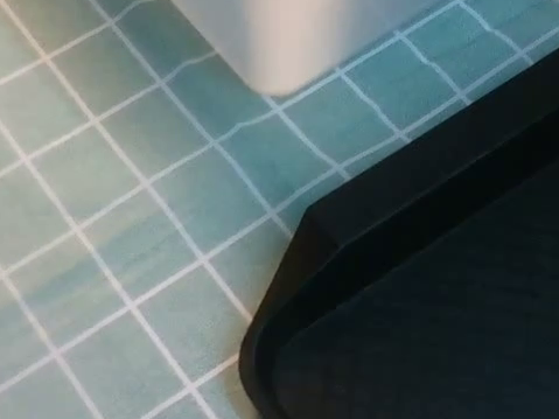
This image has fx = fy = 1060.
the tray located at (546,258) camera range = 480 mm
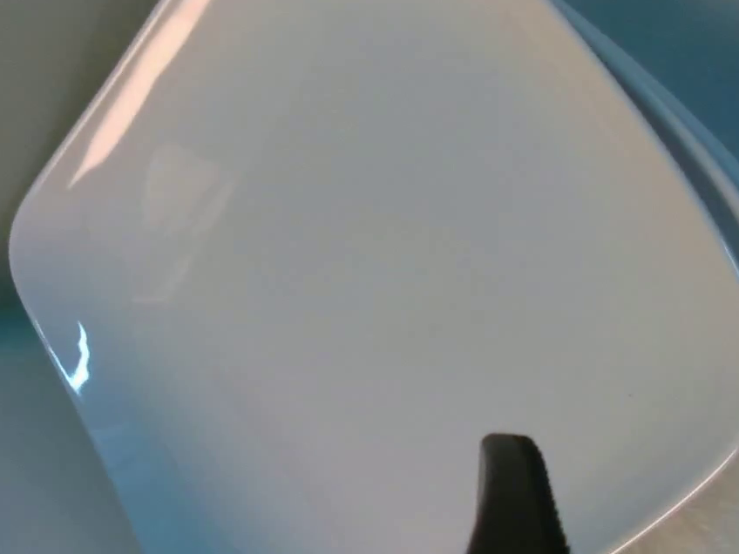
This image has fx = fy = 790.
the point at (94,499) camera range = 325 mm
